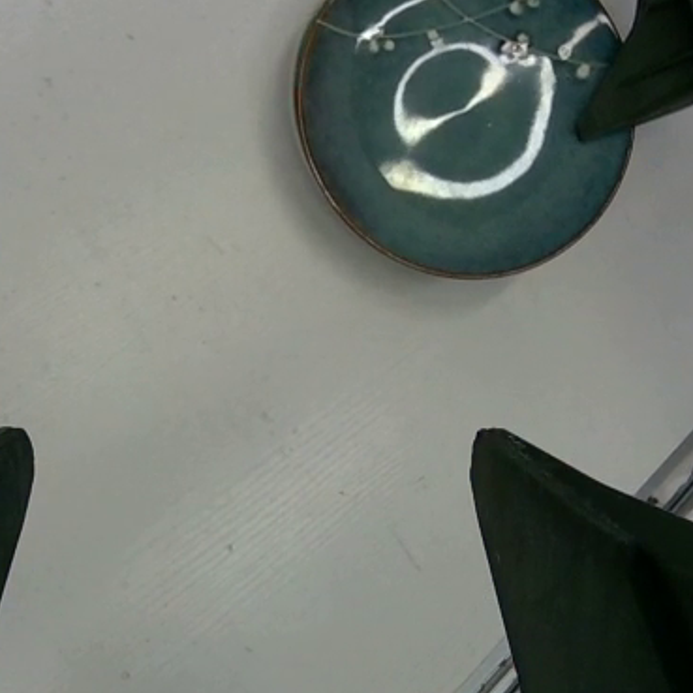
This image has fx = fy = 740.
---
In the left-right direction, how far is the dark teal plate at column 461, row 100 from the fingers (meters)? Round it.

0.13 m right

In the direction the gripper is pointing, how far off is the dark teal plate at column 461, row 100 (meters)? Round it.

0.36 m

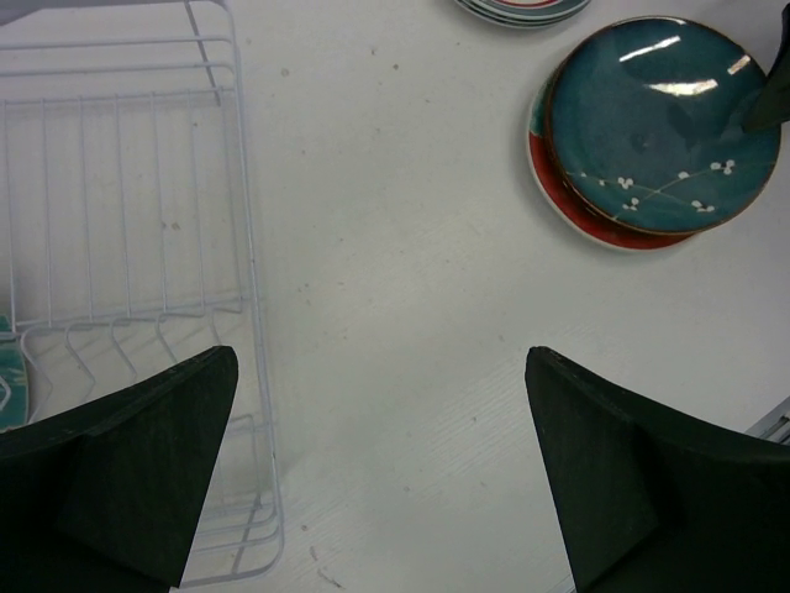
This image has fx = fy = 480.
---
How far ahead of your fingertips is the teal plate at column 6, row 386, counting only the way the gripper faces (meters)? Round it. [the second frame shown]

0.10 m

